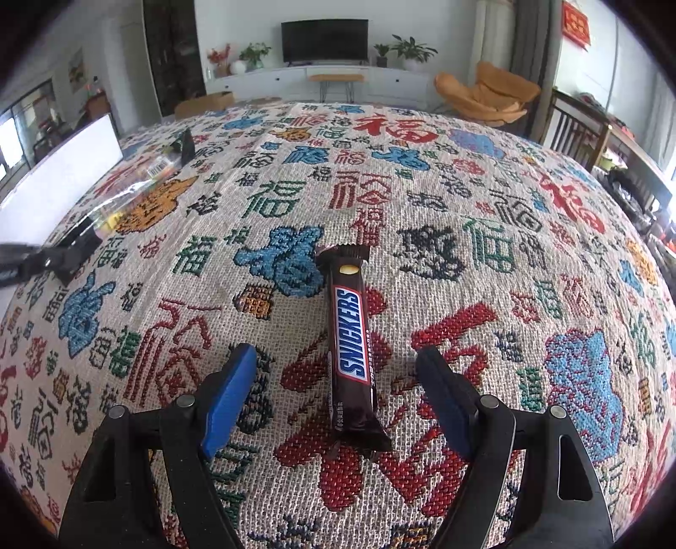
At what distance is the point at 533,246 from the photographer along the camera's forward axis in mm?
159

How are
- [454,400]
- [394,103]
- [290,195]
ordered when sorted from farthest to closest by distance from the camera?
[394,103] → [290,195] → [454,400]

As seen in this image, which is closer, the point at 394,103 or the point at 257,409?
the point at 257,409

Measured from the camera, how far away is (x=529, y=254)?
156 millimetres

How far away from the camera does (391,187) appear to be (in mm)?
209

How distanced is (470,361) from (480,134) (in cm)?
39.3

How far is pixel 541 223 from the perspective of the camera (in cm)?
18.8

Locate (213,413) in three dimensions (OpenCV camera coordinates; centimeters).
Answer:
(-3.6, 4.0, 6.5)

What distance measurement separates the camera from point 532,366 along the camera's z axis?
10.9 cm

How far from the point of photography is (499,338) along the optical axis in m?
0.12

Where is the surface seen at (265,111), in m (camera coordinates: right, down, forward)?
(-0.124, -0.300, 0.383)

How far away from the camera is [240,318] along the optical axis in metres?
0.13

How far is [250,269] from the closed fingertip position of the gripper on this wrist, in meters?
0.07

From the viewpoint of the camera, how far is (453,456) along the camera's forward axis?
8.7 centimetres

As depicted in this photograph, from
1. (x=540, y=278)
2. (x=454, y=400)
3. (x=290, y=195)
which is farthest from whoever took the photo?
(x=290, y=195)

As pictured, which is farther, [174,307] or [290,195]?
[290,195]

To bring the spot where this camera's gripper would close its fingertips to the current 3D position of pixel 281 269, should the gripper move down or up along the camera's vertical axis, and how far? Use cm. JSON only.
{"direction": "up", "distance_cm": 4.3}

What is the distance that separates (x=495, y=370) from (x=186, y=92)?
11.593 ft

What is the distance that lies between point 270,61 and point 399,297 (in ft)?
9.95

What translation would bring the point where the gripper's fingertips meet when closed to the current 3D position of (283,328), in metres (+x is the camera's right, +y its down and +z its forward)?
(-0.027, -0.012, 0.000)

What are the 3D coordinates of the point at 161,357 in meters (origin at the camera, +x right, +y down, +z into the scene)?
(-0.095, 0.042, 0.115)

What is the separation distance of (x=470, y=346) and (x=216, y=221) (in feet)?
0.63

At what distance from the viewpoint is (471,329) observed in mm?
127

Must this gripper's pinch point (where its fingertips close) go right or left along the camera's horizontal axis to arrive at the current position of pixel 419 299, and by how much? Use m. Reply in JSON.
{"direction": "right", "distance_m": 0.046}

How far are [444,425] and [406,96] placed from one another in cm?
270.9

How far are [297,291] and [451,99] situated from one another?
1.81 metres
